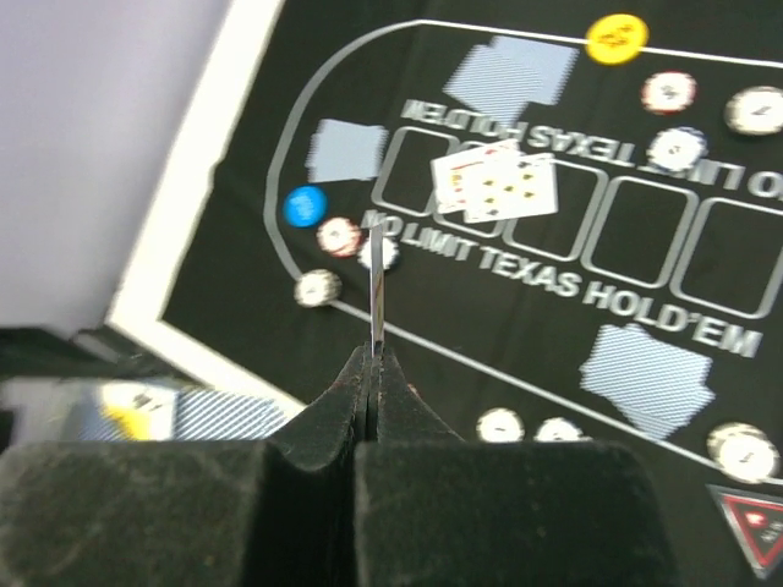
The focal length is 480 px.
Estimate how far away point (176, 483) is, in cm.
3.3
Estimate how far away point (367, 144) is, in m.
0.564
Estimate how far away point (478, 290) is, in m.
0.489
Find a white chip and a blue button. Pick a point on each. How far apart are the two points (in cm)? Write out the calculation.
White chip: pixel (754, 110), depth ≈ 39.9 cm
Blue button: pixel (306, 202), depth ≈ 57.8 cm
Gap across the image ≈ 41.0 cm
Depth gap = 57.8 - 39.9 = 17.9 cm
Distance = sqrt(gap across the image^2 + depth gap^2) = sqrt(41.0^2 + 17.9^2) = 44.7 cm
